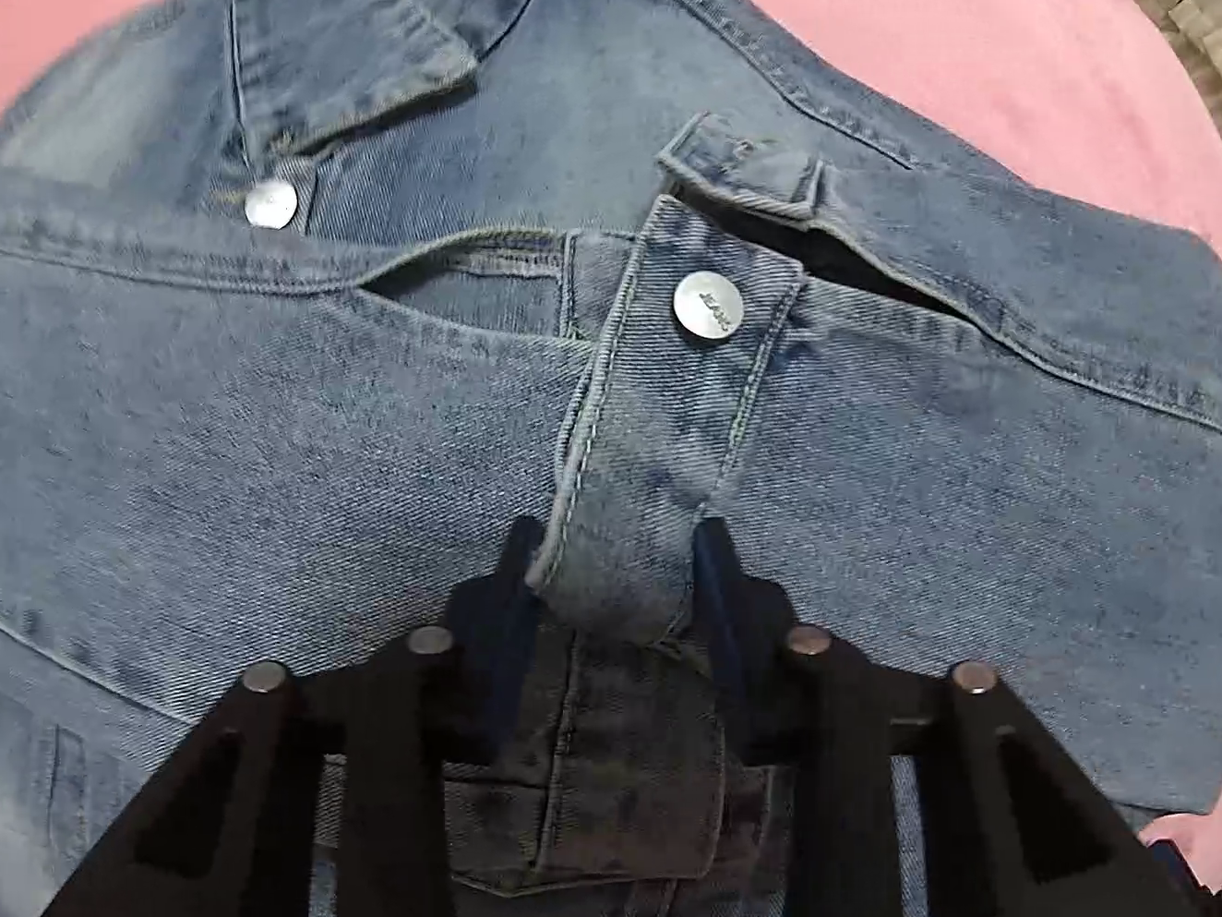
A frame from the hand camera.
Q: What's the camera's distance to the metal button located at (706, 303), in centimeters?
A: 15.0 cm or so.
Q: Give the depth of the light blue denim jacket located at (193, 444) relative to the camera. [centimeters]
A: Its depth is about 13.3 cm.
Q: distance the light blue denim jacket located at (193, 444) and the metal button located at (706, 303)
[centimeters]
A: approx 15.9 cm
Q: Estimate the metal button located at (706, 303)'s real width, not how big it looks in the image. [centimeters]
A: It measures about 2.0 cm.
